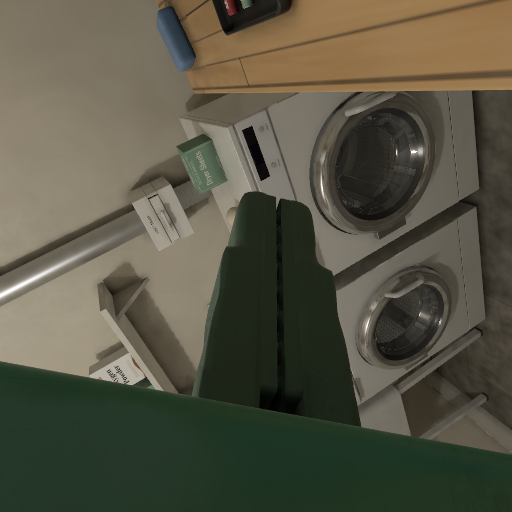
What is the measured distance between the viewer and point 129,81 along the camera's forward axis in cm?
146.5

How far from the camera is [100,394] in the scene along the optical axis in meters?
0.045

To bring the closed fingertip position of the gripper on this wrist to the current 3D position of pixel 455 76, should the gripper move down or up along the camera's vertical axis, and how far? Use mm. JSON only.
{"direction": "up", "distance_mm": 103}

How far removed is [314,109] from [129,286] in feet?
3.620

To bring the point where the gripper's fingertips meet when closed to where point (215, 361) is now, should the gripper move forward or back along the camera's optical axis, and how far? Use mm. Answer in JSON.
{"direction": "back", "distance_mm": 77}

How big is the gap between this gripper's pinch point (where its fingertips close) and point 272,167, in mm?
996

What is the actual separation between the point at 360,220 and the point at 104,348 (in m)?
1.276

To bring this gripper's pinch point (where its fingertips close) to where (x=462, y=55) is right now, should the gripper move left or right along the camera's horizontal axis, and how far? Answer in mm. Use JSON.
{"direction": "right", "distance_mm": 131}

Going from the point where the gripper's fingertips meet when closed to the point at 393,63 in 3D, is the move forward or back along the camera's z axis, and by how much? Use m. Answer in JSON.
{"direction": "forward", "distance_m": 0.173}

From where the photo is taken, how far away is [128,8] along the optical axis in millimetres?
1385

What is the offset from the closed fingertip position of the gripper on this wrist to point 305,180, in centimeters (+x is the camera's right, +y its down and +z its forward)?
(14.3, -20.4, 103.4)

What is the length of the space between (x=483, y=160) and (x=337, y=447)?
163.7 centimetres

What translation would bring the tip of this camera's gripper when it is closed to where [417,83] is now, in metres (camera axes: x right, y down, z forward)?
(0.120, -0.112, 0.161)

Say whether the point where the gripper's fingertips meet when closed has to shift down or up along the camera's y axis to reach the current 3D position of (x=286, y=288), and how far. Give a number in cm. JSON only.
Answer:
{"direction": "down", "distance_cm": 2.9}

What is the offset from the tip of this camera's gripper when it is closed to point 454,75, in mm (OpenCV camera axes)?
(132, -104, 129)

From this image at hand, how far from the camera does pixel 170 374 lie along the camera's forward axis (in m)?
1.990

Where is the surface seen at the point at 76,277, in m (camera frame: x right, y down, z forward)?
(-0.746, 0.089, 1.641)

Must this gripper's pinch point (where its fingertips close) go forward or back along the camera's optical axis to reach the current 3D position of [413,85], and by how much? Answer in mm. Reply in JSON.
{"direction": "forward", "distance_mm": 166}

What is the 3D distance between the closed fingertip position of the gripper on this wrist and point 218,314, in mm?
76

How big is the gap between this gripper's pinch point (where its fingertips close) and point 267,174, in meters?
0.997
